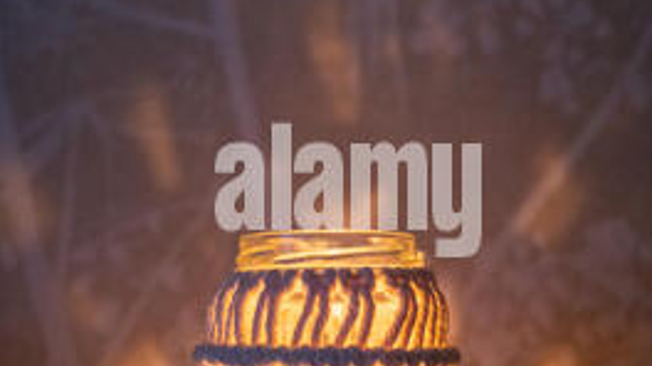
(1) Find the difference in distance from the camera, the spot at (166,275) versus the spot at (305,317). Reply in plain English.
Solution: Around 13.4 centimeters deeper.
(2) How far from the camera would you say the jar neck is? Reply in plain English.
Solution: 56.7 centimeters.
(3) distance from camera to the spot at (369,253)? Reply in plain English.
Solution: The depth is 56.7 centimeters.
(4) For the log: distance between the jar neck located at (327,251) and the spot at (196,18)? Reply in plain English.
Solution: roughly 16.2 centimeters
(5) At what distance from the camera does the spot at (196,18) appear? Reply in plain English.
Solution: 68.5 centimeters, roughly.
